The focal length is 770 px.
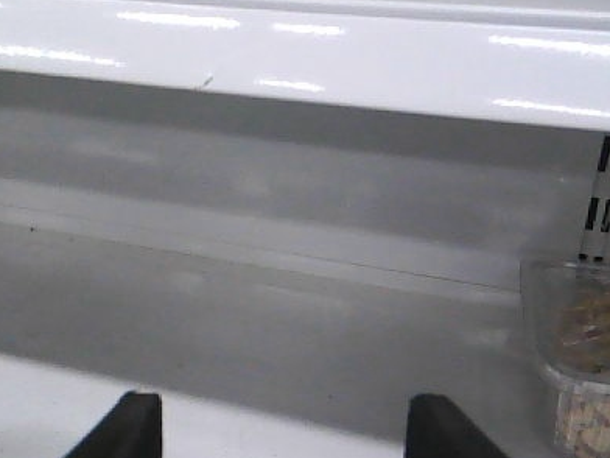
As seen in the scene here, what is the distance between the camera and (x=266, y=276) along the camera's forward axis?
0.704 metres

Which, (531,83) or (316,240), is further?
(316,240)

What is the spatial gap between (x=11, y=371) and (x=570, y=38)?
1.575 feet

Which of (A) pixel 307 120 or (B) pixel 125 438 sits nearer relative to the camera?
(B) pixel 125 438

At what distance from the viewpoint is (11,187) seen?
788mm

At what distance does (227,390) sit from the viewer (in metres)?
0.552

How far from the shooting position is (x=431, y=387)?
557 mm

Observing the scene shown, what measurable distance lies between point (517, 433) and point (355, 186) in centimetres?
24.6

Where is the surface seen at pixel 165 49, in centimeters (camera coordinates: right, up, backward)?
(-4.8, 6.2, -26.8)

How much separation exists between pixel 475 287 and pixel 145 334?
279mm

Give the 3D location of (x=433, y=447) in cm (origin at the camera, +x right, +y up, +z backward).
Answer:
(1.7, -3.0, -10.4)

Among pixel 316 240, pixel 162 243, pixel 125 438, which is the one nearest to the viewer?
pixel 125 438

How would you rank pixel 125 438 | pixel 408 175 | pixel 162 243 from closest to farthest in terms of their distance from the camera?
pixel 125 438
pixel 408 175
pixel 162 243

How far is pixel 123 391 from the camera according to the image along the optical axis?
21.59 inches

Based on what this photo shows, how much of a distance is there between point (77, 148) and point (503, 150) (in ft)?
1.298

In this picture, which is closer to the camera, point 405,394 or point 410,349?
point 405,394

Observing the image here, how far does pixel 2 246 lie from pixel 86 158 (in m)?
0.127

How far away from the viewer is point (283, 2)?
25.7 cm

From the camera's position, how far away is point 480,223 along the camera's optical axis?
63.6 centimetres

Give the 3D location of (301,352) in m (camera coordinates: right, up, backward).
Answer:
(-0.003, -0.096, -0.596)

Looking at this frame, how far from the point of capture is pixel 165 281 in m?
0.696

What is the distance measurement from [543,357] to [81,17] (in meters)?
0.313

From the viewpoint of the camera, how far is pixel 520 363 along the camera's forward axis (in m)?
0.586
